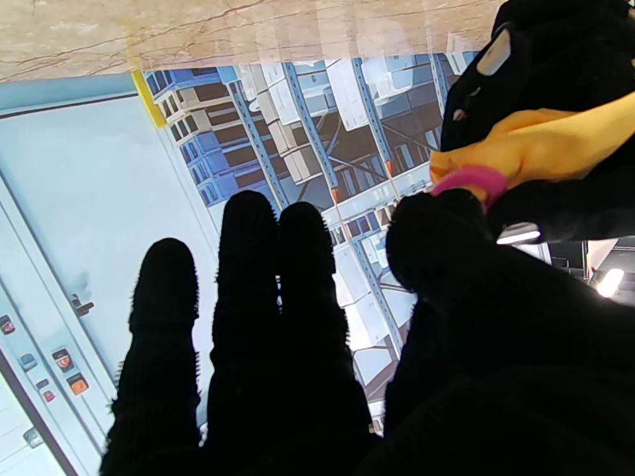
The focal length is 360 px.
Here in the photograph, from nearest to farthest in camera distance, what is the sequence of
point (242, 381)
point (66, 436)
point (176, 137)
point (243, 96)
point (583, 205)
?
point (242, 381) < point (583, 205) < point (66, 436) < point (176, 137) < point (243, 96)

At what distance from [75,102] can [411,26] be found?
17.06 inches

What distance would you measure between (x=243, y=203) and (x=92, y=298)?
0.35 metres

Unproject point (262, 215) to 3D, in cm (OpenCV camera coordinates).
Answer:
(-1.7, -0.7, 11.1)

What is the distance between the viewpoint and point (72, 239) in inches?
14.68

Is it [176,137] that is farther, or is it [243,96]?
[243,96]

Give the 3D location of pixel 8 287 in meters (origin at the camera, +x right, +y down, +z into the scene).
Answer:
(-0.299, 0.047, 0.341)

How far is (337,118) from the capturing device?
0.59 m

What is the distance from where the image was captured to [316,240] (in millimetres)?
113

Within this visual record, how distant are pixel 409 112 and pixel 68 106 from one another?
1.852 ft

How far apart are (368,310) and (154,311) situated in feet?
1.71

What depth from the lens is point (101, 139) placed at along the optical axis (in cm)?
39.3

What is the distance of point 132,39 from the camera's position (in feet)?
1.04

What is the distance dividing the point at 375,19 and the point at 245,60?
170 millimetres

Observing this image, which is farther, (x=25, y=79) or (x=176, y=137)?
(x=176, y=137)

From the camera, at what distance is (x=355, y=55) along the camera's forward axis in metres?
0.59

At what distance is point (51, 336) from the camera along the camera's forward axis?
358 millimetres

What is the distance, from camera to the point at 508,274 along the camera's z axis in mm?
65

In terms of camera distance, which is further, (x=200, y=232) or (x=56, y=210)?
(x=200, y=232)

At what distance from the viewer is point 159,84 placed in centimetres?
43.1

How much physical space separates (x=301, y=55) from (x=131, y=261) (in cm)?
36.1

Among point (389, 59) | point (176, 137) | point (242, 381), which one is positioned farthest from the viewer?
point (389, 59)

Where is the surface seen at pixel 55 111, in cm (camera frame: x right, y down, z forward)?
(-27.4, -13.2, 37.0)
